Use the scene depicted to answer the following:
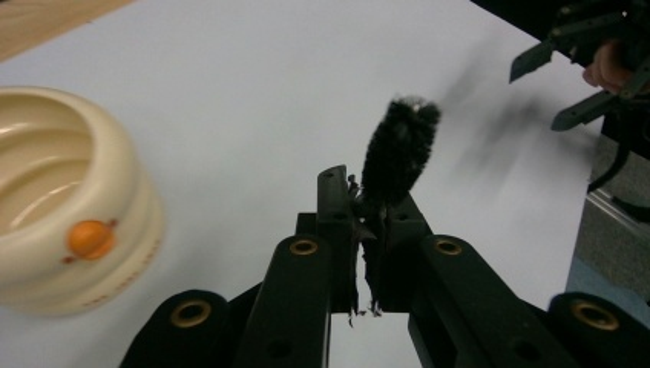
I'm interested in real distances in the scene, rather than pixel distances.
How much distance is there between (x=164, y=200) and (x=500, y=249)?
0.935 feet

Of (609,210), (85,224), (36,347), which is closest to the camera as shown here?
(85,224)

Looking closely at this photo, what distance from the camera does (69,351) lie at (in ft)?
0.64

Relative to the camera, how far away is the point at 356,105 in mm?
340

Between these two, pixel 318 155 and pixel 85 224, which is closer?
pixel 85 224

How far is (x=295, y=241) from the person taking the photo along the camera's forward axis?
7.5 centimetres

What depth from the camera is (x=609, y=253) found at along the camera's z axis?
3.655 ft

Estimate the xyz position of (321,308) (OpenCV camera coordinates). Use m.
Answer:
(-0.001, 0.021, 0.057)

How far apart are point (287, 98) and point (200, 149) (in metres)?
0.10

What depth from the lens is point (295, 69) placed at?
347mm

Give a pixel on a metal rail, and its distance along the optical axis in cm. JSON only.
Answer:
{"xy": [613, 207], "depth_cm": 122.2}

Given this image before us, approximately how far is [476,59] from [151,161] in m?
0.40

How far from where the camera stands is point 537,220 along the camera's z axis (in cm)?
32.0

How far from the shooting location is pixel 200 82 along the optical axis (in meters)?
0.31

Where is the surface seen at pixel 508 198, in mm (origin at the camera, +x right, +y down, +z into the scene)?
(179, 14, 324)

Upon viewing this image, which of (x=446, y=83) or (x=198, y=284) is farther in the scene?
(x=446, y=83)

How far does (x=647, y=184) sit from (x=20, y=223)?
184.9 cm

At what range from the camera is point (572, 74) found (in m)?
0.46
